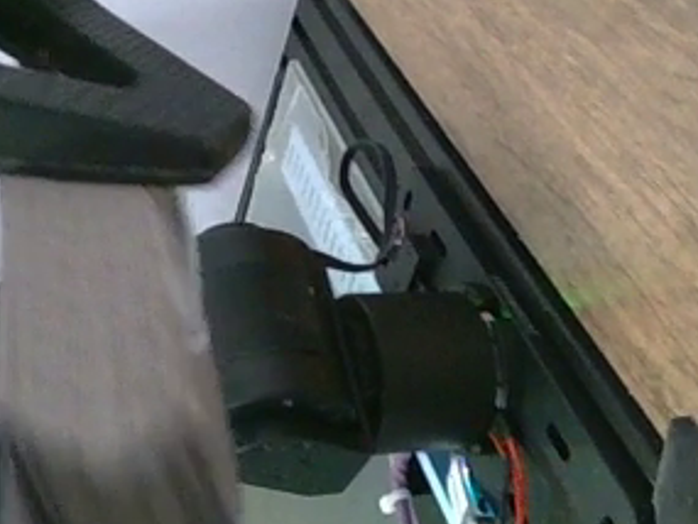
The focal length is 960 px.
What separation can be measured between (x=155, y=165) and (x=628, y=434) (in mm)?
260

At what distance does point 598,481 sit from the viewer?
1.102 feet

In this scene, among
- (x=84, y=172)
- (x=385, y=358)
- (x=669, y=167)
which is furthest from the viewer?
(x=385, y=358)

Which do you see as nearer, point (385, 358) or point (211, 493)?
point (211, 493)

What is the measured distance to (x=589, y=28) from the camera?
0.348m

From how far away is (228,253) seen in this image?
34.0 centimetres

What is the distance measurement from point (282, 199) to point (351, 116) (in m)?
0.115

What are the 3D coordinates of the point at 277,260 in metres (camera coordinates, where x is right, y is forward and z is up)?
(-0.025, 0.341, 0.001)

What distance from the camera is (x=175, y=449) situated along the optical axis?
0.081 meters

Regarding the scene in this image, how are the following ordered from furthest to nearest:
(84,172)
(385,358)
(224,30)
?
(224,30)
(385,358)
(84,172)

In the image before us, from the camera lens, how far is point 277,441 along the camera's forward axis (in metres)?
0.319

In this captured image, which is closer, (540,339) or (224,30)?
(540,339)

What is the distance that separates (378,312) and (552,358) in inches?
2.62

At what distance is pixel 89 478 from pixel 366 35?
0.463 meters

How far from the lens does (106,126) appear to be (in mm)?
109

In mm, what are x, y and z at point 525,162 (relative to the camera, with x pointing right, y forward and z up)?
(71, 388, 40)

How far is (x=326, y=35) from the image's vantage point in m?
0.564

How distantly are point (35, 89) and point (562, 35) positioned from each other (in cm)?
28.8

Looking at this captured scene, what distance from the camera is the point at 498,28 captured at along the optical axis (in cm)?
40.1

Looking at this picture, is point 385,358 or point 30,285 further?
point 385,358

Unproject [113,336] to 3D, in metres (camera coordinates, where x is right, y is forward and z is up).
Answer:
(-0.022, 0.089, -0.007)

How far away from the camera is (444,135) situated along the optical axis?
1.483 feet

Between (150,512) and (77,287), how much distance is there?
0.025m
